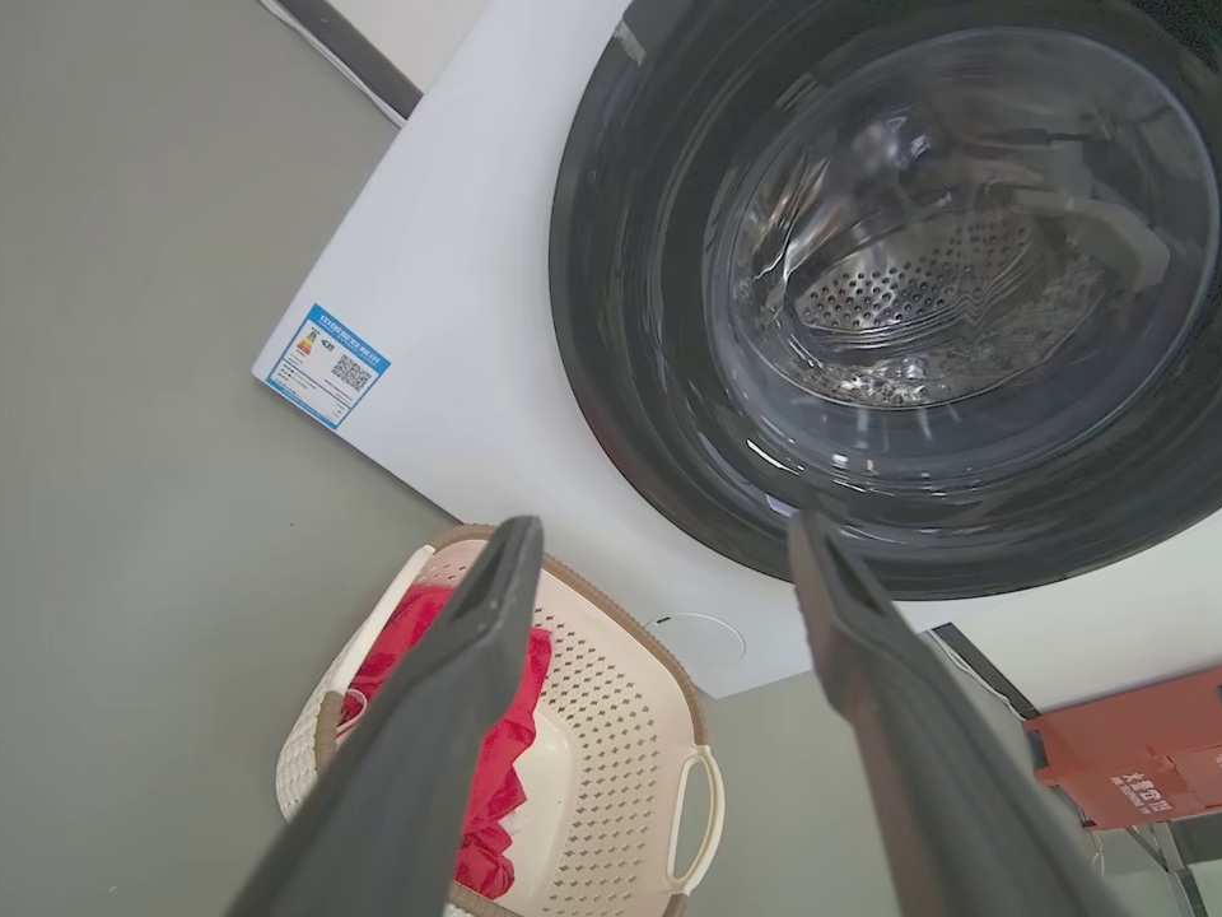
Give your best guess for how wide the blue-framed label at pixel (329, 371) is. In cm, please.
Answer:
6.9
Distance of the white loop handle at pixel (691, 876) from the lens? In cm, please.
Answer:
43.4
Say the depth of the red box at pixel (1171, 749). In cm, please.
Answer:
118.6
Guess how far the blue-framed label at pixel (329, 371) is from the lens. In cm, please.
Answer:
50.6
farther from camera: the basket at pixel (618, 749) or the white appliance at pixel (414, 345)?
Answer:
basket
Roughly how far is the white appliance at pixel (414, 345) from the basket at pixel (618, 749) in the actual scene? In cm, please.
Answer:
39.7
